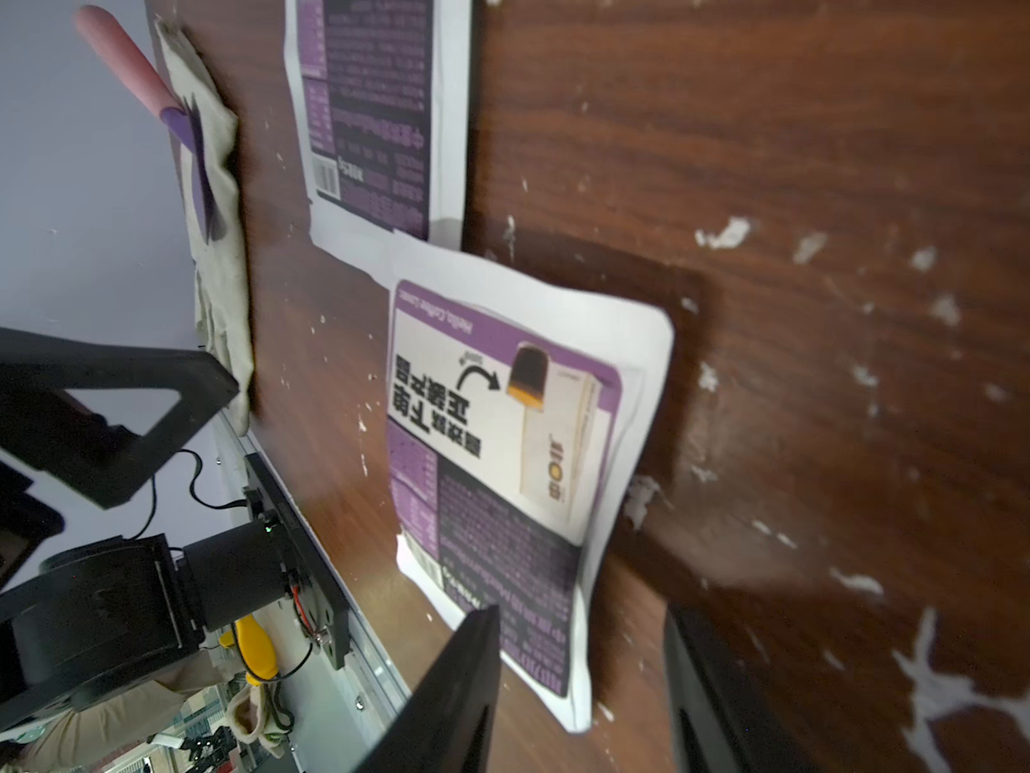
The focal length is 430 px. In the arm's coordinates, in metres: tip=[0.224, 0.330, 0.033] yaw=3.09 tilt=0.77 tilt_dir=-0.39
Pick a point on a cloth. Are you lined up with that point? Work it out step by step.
Cloth: at (220, 280)
Where the gripper would land if it went straight down: (587, 614)
Offset right in the picture ≈ -0.337 m
Offset up in the picture ≈ 0.071 m
Picture right, in the arm's axes = (cos(yaw), sin(yaw)) = (cos(3.09), sin(3.09)) = (-0.999, 0.052)
Picture up, in the arm's axes = (-sin(yaw), cos(yaw)) = (-0.052, -0.999)
Move = offset right * picture right + offset up * picture up = -0.337 * (-0.999, 0.052) + 0.071 * (-0.052, -0.999) = (0.333, -0.088) m
New position = tip + move = (0.224, 0.330) + (0.333, -0.088) = (0.557, 0.242) m
Distance to move = sqrt(0.333^2 + (-0.088)^2) = 0.344 m
Lined up (within 0.02 m)? 0.344 >= 0.02, so no
